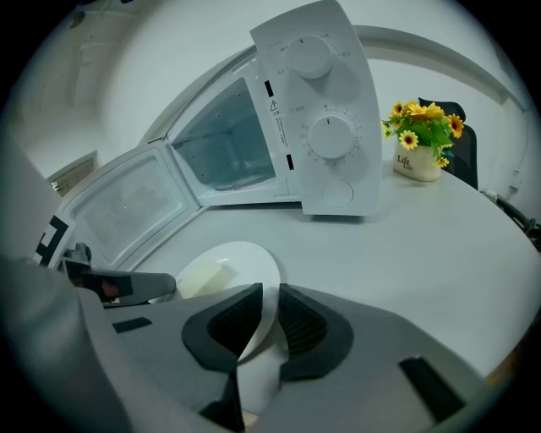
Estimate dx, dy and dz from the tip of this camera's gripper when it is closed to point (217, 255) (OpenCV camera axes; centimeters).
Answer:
(-6.4, -0.5, 5.5)

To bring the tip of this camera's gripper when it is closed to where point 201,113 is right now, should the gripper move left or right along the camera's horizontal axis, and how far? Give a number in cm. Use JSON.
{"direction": "left", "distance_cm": 12.7}

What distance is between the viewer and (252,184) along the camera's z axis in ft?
0.899

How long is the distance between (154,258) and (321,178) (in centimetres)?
39.2

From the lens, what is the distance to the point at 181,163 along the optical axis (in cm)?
30.2

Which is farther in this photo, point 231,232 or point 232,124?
point 232,124

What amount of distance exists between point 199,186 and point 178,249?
0.667 feet

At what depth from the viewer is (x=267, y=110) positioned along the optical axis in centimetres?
13.9

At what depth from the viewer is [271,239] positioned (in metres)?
0.186

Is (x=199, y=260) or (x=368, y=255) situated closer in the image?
(x=368, y=255)

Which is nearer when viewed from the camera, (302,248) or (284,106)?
(284,106)

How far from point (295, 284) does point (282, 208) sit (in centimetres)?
15.4

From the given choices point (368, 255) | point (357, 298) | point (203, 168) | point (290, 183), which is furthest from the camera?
point (203, 168)

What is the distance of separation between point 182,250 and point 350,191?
314 mm

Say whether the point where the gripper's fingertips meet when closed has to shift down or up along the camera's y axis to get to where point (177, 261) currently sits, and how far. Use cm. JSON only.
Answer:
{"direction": "down", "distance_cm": 2.8}

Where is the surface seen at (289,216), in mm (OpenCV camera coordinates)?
(32, -5, 218)

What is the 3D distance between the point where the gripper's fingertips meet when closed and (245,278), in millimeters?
39

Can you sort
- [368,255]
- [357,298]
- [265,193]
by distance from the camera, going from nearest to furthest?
[357,298]
[368,255]
[265,193]

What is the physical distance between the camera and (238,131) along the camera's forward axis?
0.435 metres

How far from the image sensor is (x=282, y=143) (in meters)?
0.161

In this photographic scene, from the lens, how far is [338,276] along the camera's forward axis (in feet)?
0.369

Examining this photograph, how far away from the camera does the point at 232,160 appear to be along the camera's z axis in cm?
47.8

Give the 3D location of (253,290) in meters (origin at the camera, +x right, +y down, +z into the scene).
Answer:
(-0.014, 0.057, 0.096)

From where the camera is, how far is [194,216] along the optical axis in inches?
14.25

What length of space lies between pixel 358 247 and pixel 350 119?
0.428ft

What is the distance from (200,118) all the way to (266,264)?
308mm

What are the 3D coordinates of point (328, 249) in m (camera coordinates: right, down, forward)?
(0.068, 0.034, 0.142)
